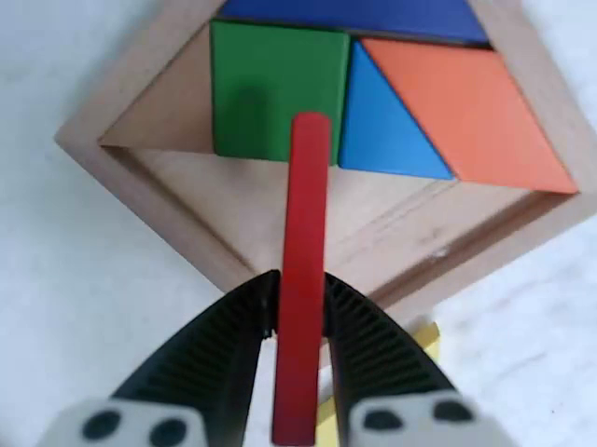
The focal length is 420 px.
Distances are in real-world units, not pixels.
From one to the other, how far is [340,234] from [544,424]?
0.135m

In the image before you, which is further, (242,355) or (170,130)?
(170,130)

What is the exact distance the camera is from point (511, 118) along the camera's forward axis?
0.121 metres

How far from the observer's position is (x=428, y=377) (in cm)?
8.7

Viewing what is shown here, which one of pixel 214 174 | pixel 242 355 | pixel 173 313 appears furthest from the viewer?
pixel 173 313

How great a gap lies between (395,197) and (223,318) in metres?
0.068

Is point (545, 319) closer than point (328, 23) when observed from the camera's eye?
No

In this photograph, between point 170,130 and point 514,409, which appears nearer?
point 170,130

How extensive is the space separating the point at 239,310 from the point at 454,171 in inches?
2.98

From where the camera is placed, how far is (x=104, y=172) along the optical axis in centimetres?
13.6

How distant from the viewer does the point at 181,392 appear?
83mm

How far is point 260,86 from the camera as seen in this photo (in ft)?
0.399

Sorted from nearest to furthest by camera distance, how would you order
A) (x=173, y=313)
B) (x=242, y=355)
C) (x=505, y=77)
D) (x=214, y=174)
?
1. (x=242, y=355)
2. (x=505, y=77)
3. (x=214, y=174)
4. (x=173, y=313)

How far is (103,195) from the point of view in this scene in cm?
14.3

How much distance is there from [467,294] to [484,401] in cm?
6.0

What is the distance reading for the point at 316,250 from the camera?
0.100 m

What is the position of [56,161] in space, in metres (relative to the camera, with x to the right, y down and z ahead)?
(-0.082, -0.020, 0.138)

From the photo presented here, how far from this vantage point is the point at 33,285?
16.4 cm

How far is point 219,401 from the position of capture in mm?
81

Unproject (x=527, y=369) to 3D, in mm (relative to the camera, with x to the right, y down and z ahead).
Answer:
(89, 59, 172)

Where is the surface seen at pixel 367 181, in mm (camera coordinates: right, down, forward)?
(19, -14, 136)

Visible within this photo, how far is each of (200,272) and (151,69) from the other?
7.2 cm

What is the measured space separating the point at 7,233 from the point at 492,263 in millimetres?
173
